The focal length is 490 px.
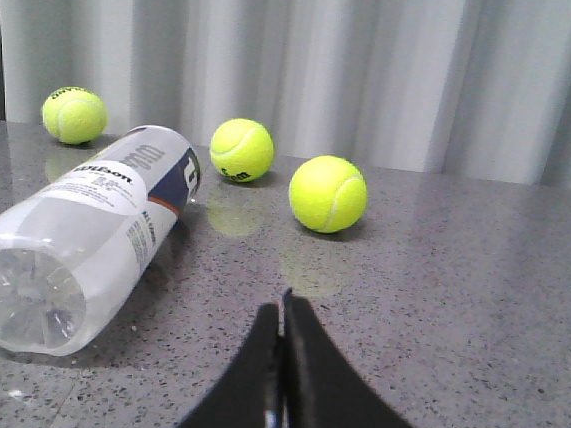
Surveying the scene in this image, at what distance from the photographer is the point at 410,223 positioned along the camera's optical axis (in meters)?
0.474

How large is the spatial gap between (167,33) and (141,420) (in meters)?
0.523

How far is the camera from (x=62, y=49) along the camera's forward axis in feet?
2.088

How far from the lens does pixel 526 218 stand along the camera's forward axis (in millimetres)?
536

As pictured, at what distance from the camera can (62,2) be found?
616mm

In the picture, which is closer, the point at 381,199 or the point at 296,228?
the point at 296,228

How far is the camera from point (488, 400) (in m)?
0.257

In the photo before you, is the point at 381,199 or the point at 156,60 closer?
the point at 381,199

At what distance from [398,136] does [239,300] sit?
433 mm

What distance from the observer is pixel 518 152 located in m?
0.666

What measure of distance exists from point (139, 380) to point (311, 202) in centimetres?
20.7

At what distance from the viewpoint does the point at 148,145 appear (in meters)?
0.356

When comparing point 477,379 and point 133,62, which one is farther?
point 133,62

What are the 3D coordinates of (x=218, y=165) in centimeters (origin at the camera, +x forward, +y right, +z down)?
(50.8, -7.0, -5.0)

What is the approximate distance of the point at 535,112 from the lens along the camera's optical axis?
641mm

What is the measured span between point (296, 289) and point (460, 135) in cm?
45.2

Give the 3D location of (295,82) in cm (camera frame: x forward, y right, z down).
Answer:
(64.6, 1.3, -17.3)
